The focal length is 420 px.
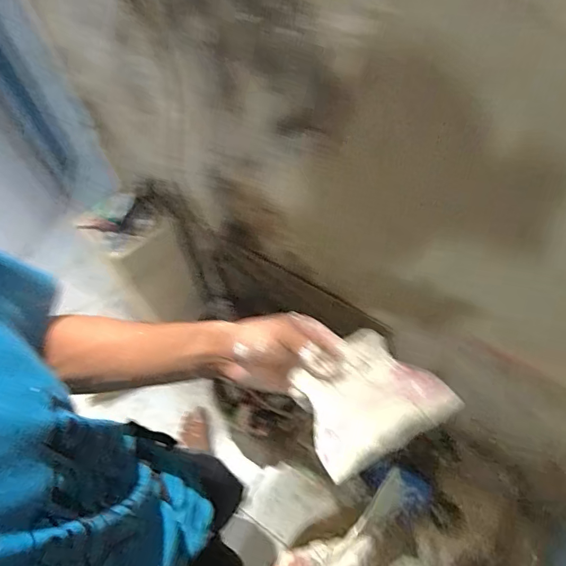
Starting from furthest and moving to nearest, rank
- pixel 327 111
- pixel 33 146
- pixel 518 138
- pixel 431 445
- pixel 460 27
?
1. pixel 33 146
2. pixel 431 445
3. pixel 327 111
4. pixel 518 138
5. pixel 460 27

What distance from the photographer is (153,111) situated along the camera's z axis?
3.096ft

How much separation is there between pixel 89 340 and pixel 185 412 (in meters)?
1.103

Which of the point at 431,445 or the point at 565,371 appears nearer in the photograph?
the point at 565,371

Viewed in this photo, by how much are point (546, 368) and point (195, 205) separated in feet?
2.964

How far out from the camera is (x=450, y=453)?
1.329m

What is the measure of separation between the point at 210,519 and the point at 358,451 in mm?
286

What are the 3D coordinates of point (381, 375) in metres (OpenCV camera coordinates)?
(0.091, 0.085, 0.391)

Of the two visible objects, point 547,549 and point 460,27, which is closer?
point 460,27

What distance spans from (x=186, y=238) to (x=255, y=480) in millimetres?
812

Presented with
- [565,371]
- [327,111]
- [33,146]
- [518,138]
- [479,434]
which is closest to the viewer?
[518,138]

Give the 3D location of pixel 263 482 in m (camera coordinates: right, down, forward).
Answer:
(-0.063, 0.651, 1.379)

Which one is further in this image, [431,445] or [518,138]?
[431,445]

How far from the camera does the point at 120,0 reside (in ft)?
2.517

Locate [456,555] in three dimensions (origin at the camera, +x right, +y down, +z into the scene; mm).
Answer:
(510, 800, 1243)

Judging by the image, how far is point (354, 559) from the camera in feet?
1.307

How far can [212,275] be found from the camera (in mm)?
1330

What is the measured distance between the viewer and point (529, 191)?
60.6 centimetres

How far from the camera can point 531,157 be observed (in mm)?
567

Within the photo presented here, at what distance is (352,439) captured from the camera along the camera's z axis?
0.350 metres

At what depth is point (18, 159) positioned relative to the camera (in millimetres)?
1907

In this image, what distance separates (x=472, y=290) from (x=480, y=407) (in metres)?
0.431

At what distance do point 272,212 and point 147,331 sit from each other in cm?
59.0
